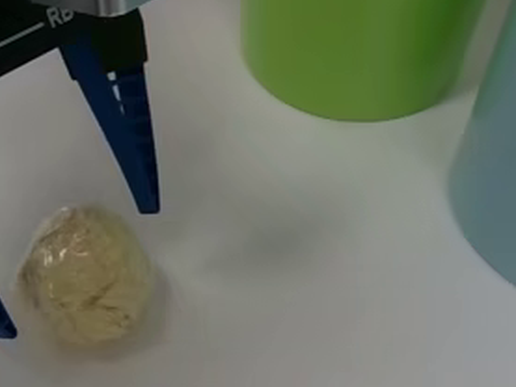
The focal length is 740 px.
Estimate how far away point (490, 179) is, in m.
0.367
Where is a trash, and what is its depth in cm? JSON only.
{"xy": [90, 280], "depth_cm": 33.6}
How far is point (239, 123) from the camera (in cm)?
46.2
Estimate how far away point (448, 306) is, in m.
0.382
